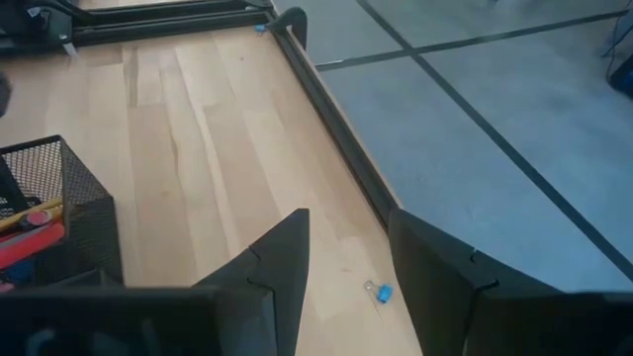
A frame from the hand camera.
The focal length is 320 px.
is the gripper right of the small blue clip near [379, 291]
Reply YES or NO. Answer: NO
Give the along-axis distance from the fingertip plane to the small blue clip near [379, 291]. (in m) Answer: 0.15m forward.
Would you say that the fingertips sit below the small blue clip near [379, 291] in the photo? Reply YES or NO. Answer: NO.
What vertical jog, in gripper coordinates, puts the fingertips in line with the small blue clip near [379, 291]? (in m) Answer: Shift 0.15m down.
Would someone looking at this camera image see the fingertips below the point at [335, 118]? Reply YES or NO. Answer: YES.
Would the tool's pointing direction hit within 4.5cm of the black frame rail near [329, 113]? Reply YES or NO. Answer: YES
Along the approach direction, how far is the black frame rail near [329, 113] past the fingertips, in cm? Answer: I'd say 34cm.
